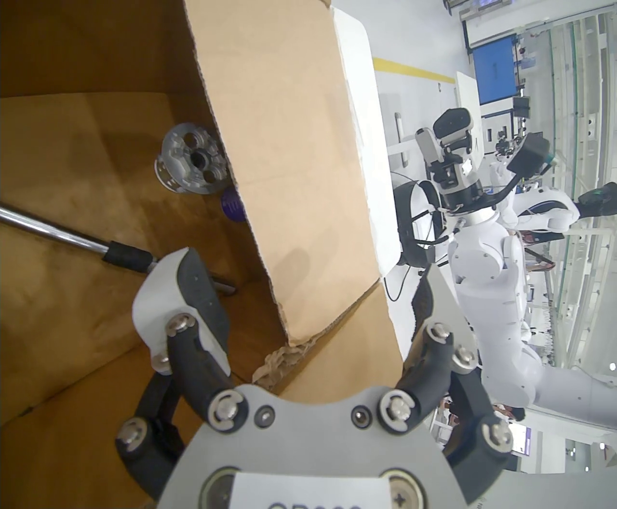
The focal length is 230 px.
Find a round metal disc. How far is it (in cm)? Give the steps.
Location: (191, 158)
Endpoints: (190, 192), (195, 125)
Apparent size = √((195 - 190)² + (192 - 125)²) = 67 px
Real size ≈ 5.6 cm
Distance from the camera = focal length × real size / apparent size = 230 × 5.6 / 67 = 19.2 cm
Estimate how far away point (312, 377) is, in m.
0.157
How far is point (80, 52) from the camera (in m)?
0.129
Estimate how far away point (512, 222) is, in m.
1.317
